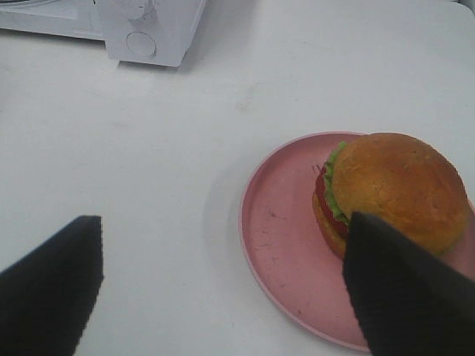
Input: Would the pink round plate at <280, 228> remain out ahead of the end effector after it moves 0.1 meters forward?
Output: Yes.
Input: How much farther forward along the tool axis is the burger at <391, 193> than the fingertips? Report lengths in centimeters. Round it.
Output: ~17 centimeters.
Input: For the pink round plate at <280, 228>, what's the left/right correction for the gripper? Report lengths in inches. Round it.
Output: Right by 2 inches.
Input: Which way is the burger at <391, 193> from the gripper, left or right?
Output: Right.
